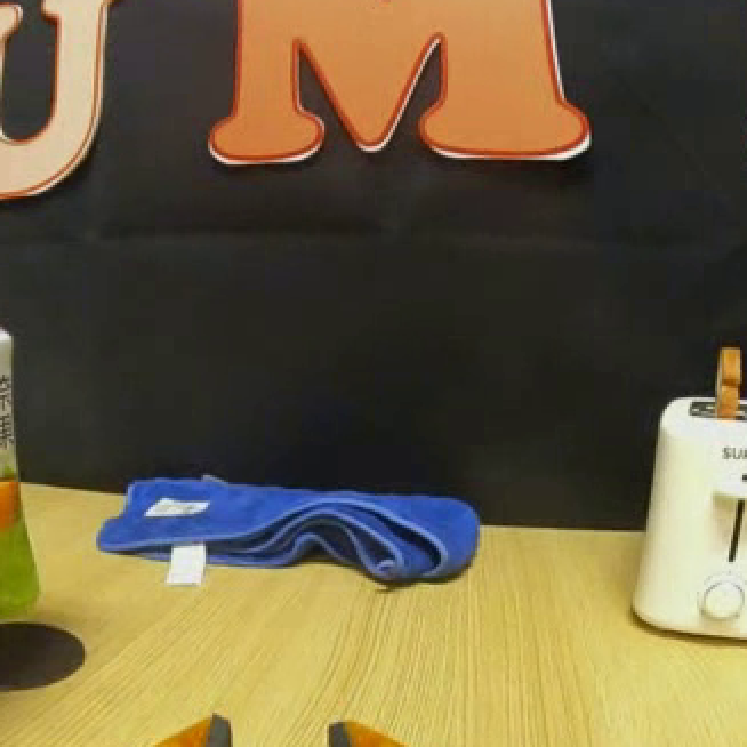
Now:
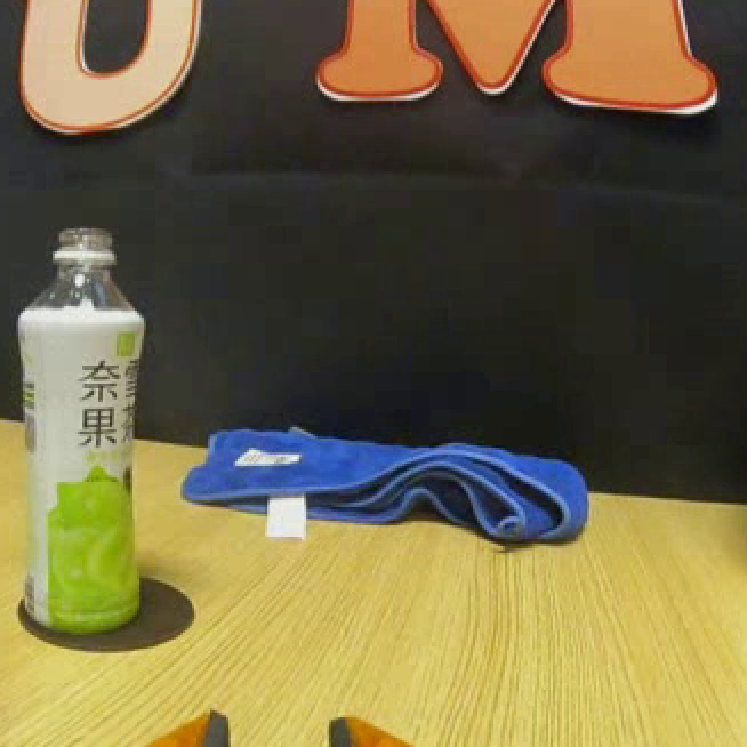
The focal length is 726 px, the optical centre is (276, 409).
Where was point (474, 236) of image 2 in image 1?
[359, 290]
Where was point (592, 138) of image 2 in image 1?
[469, 187]
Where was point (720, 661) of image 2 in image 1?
[586, 695]
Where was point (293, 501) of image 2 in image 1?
[194, 549]
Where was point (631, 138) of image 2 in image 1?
[508, 185]
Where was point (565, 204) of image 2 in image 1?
[444, 255]
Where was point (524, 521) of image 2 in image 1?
[402, 564]
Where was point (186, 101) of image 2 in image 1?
[93, 167]
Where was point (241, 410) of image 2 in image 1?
[156, 461]
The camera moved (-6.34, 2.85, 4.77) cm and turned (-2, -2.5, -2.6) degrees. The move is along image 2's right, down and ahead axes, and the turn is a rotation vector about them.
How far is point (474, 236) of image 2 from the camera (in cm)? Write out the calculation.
Match in image 1: (359, 290)
Lens distortion: too large to triangulate
Depth: about 62.2 cm
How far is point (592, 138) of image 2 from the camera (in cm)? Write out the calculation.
Match in image 1: (469, 187)
Lens distortion: too large to triangulate
Depth: about 55.2 cm
